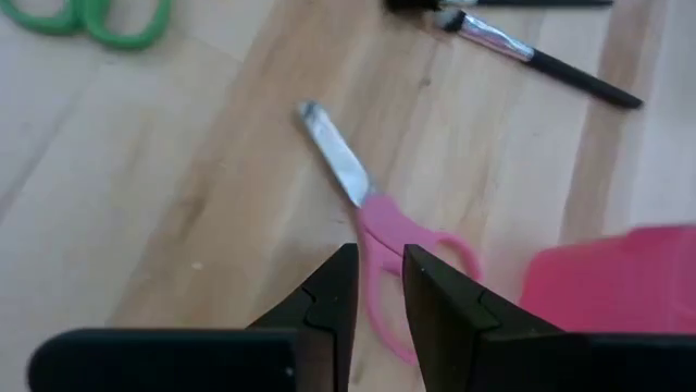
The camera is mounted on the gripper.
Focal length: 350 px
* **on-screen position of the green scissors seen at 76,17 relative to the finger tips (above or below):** above
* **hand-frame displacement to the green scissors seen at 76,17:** left by 11.0 cm; up by 7.2 cm; forward by 4.8 cm
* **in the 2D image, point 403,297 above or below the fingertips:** below
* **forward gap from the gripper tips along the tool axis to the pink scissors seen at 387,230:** 3.7 cm
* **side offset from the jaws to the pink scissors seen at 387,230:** right by 0.6 cm
